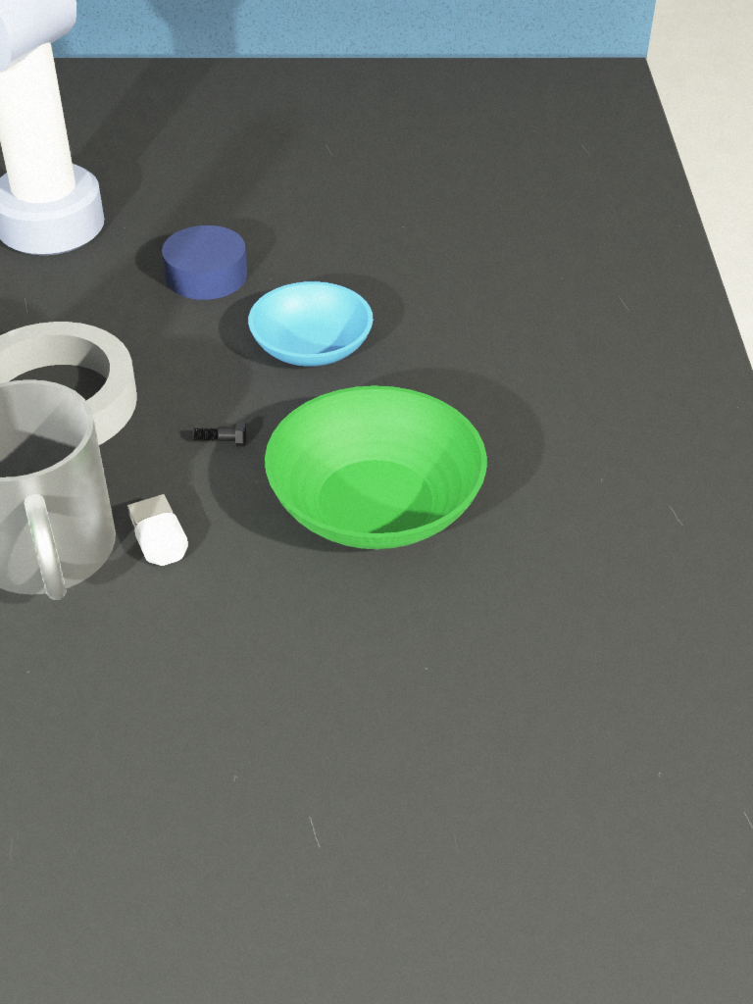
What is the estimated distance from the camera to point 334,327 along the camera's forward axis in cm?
86.6

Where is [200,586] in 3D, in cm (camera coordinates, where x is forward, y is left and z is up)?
(71.0, 9.5, -4.6)

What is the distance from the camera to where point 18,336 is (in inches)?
32.46

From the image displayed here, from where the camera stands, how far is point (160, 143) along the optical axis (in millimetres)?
1040

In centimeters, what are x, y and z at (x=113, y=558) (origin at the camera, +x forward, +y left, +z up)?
(72.4, 14.5, -3.1)

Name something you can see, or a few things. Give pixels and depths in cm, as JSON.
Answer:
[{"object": "bowl", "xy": [376, 466], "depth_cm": 77.2}, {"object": "bolt", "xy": [223, 434], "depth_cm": 78.4}]

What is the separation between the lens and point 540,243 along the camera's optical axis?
3.097 ft

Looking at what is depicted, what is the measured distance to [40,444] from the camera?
2.394 feet

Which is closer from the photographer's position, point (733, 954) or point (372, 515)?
point (733, 954)

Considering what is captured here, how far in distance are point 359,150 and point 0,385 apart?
44.1 cm

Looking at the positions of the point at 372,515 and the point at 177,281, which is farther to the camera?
the point at 177,281

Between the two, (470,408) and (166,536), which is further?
(470,408)

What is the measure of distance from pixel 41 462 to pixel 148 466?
65 millimetres

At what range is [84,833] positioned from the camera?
603 mm

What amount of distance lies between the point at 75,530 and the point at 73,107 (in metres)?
0.527

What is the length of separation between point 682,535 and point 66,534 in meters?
0.339

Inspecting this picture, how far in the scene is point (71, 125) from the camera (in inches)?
41.66

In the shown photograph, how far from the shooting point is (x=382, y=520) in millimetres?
741
